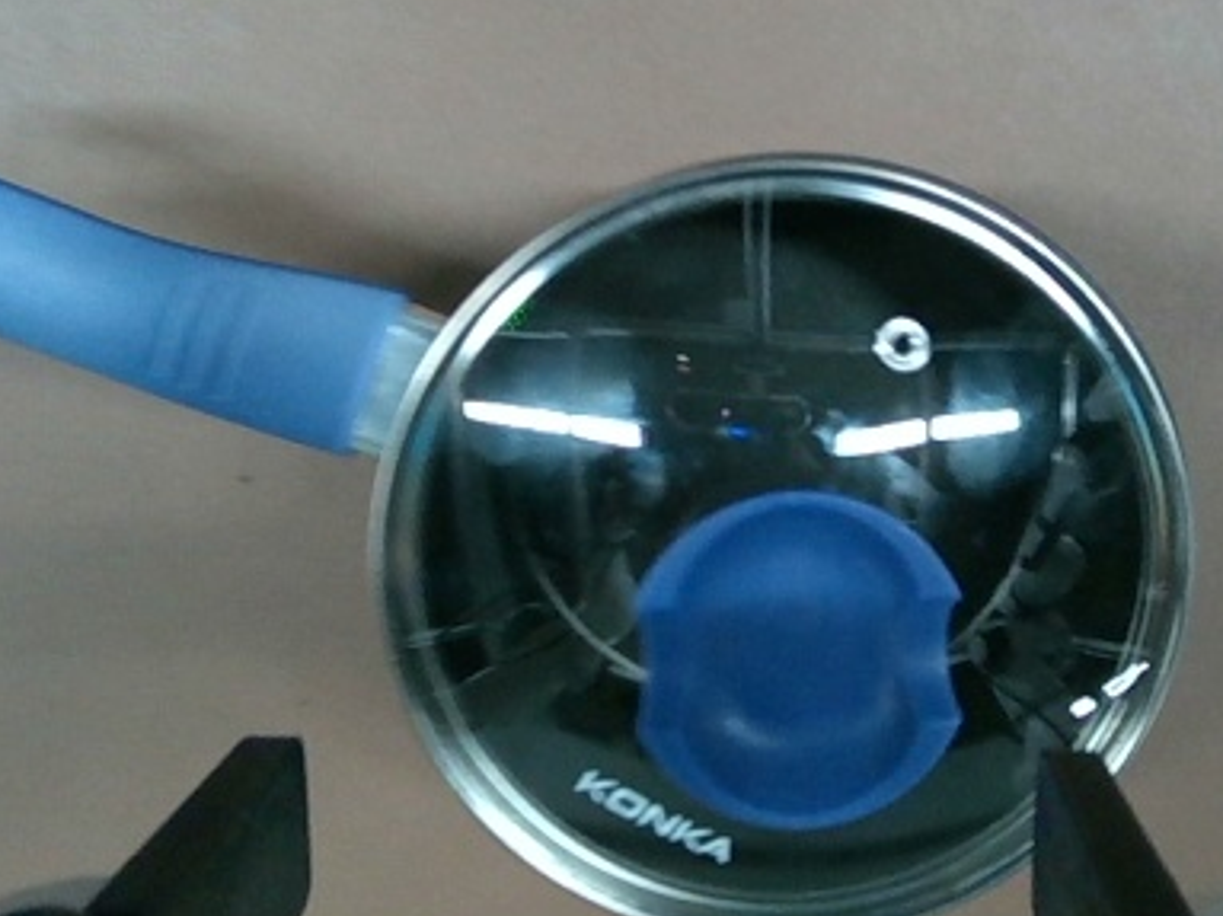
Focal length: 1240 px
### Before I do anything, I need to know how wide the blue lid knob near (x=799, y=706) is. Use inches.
roughly 2.1 inches

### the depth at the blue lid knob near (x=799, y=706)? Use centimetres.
Roughly 22.0 centimetres.

